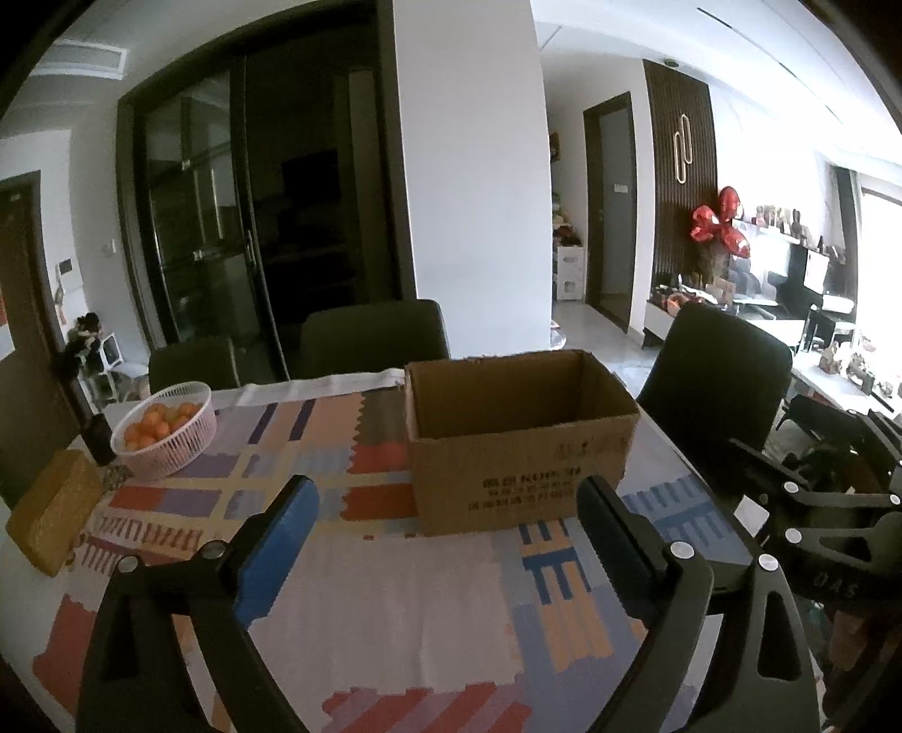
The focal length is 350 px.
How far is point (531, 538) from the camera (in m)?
0.362
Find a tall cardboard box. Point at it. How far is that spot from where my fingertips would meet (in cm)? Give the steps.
Where the fingertips would meet: at (446, 473), depth ~ 13.1 cm
Tall cardboard box: at (505, 436), depth ~ 29.9 cm
Ahead = object depth - fingertip depth = 29.9 - 13.1 = 16.8 cm
Right of the fingertips ~ 5.2 cm
Down from the fingertips ~ 1.2 cm
Distance = sqrt(ahead**2 + right**2 + down**2) = sqrt(16.8**2 + 5.2**2 + 1.2**2) = 17.6 cm
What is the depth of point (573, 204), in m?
3.311
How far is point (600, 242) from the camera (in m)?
3.142
